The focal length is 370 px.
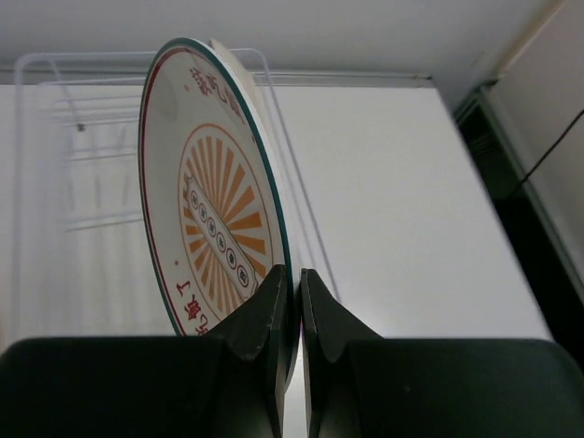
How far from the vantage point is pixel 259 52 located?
66.9cm

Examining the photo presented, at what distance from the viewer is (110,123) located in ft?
1.851

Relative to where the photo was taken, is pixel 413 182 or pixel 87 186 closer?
pixel 87 186

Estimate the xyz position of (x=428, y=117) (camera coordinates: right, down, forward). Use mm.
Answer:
(267, -200, 716)

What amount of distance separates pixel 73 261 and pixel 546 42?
94.0cm

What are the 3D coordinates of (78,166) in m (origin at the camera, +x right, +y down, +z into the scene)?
(-0.304, -0.074, 0.522)

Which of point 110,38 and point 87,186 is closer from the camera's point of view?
point 87,186

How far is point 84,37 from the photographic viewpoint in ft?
1.949

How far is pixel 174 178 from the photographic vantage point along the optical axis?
23.6cm

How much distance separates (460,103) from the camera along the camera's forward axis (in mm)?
938

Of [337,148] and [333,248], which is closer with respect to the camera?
[333,248]

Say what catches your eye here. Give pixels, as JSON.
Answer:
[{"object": "white wire dish rack", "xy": [76, 126]}]

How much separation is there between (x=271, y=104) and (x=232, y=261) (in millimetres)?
493

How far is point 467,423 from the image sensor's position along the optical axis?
0.029 metres

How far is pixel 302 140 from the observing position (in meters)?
0.623

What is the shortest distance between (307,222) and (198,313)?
318mm

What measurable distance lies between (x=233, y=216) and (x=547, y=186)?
0.806 m

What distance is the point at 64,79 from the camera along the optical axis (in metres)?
0.590
